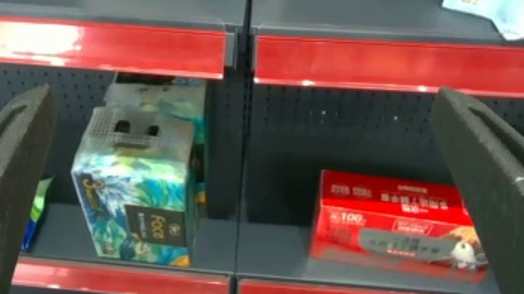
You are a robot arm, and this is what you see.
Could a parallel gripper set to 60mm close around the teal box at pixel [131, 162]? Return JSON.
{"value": false}

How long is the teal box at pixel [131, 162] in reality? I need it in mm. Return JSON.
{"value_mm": 204}

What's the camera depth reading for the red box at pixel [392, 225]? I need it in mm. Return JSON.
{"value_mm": 630}

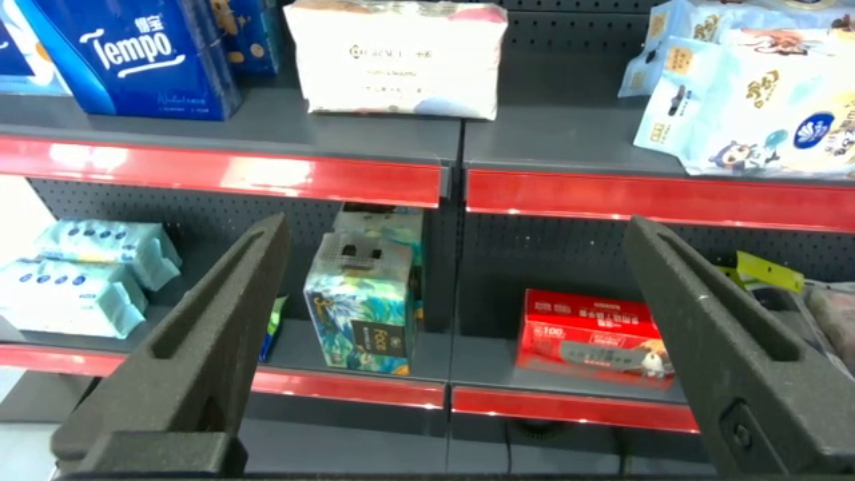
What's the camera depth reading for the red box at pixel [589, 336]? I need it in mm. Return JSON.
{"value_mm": 625}

